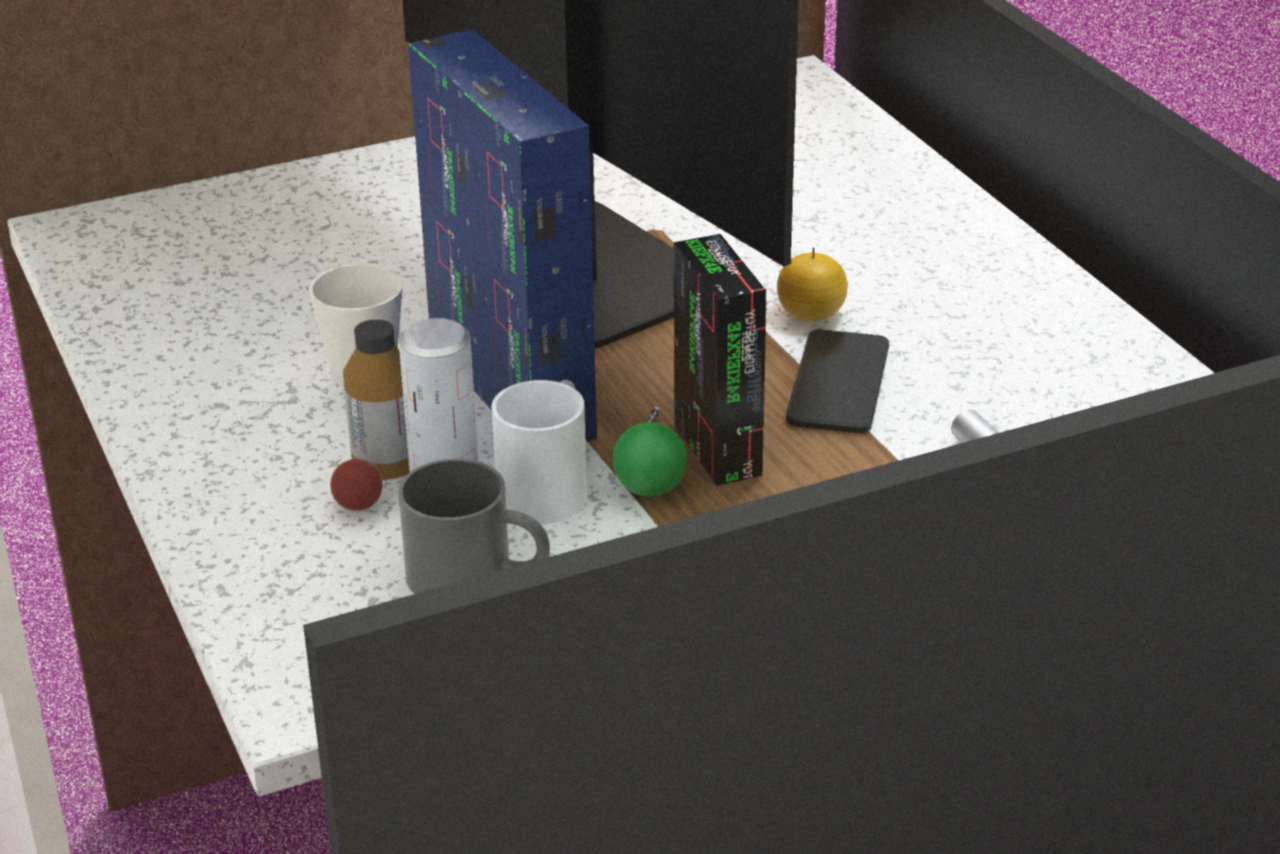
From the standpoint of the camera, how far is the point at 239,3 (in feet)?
6.844

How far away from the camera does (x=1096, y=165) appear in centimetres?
200.2

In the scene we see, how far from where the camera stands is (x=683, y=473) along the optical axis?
1.695m

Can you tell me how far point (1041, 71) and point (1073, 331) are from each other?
284 millimetres

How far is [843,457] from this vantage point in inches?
68.91

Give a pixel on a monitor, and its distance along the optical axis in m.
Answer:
[658,119], 1.805 m

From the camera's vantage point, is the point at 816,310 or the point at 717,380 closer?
the point at 717,380

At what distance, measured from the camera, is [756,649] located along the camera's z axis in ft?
4.030

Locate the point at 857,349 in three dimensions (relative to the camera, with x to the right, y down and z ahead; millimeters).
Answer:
(182, -65, 1869)

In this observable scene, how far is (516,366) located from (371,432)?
0.124 m

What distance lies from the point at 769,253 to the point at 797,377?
13.3 centimetres

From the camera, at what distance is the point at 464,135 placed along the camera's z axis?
169.5 cm

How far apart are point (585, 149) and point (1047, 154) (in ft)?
2.001

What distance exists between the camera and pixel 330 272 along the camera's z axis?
6.039 feet

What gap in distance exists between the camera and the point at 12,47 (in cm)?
201.7

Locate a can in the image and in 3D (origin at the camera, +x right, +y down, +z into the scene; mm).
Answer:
(438, 392), at (-150, -26, 1654)

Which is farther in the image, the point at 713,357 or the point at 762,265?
the point at 762,265

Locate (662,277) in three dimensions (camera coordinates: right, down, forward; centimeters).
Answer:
(2.0, -13.2, 197.1)

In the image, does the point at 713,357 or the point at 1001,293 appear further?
the point at 1001,293
